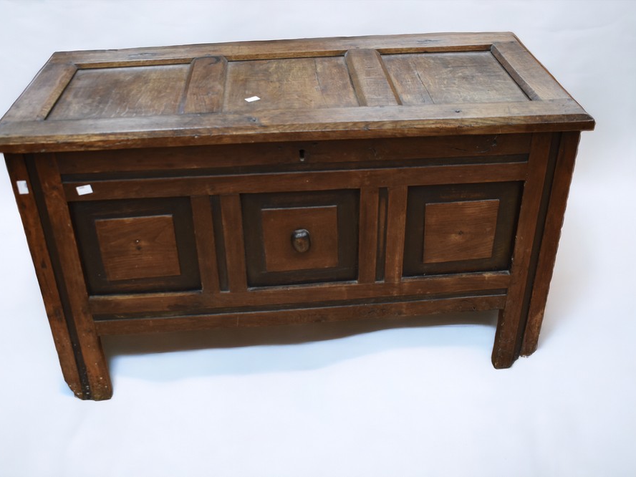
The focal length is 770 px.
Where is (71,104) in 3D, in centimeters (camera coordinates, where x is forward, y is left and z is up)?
(218, 69, 38)

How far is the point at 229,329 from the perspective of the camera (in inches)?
104

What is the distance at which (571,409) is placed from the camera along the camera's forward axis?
90.4 inches

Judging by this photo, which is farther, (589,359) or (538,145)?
(589,359)

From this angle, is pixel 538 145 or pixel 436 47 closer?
pixel 538 145

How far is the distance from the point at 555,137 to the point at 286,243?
789mm

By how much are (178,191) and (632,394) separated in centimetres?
147

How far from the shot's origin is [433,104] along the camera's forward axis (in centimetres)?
212

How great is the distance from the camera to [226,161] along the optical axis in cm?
204

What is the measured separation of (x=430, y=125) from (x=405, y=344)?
32.6 inches

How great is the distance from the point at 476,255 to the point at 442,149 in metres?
0.37

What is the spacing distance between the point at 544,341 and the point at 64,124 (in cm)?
163

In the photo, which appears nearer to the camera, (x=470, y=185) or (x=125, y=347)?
(x=470, y=185)

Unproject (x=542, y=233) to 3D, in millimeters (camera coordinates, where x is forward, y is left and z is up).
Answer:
(2228, -646, 13)

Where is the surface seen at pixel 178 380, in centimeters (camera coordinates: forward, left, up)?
(243, 44, -45)

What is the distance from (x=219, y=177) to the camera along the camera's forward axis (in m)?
2.06

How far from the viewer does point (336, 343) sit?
2.55 meters

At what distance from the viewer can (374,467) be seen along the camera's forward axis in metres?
2.13

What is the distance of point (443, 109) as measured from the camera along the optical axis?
208cm

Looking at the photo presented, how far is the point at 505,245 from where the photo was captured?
2.27m

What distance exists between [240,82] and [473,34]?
0.86 m
